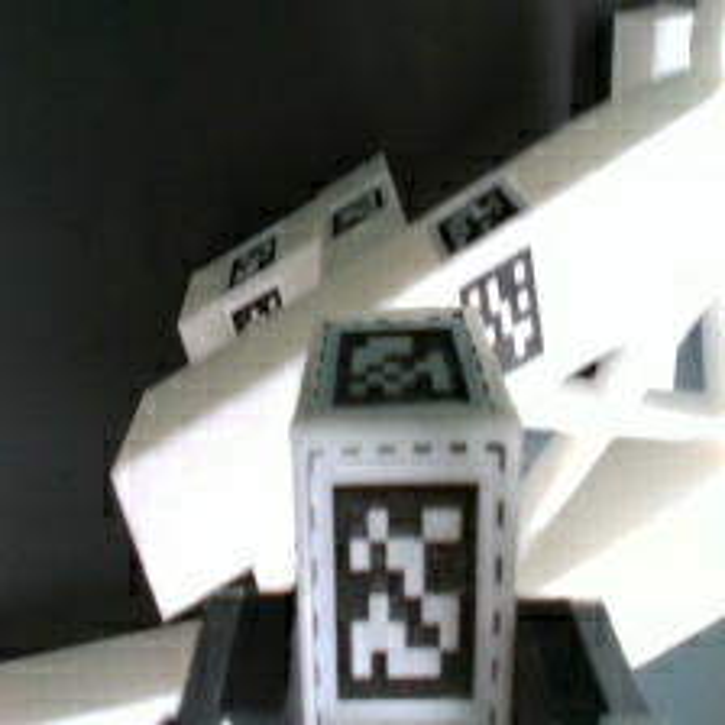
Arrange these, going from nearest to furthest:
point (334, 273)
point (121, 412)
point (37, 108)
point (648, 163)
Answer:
point (648, 163) < point (334, 273) < point (37, 108) < point (121, 412)

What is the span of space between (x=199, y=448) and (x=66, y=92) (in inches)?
4.96

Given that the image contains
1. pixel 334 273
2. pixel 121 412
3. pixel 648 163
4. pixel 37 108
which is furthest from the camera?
pixel 121 412

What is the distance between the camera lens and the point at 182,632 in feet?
0.868

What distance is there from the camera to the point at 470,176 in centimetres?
23.2

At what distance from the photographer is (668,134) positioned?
145mm

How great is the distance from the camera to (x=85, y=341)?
0.234m

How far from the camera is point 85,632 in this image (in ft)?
0.876

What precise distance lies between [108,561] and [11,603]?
0.052m

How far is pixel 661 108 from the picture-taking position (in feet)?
0.497

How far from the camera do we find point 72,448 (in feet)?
0.802

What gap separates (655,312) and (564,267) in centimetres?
3.2

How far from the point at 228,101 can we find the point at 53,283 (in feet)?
0.299

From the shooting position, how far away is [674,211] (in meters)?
0.149

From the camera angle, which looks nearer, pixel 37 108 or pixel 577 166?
pixel 577 166

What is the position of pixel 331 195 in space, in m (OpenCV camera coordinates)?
(-0.016, -0.040, 0.224)

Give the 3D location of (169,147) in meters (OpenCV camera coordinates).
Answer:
(-0.084, -0.050, 0.219)

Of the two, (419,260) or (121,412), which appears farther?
(121,412)

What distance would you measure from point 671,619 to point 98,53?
25.5cm

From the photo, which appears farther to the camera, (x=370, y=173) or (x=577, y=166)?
(x=370, y=173)

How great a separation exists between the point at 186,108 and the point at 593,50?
17.6cm

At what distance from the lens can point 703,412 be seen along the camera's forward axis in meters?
0.181

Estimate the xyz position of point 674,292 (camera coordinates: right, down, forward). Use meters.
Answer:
(0.092, -0.011, 0.154)
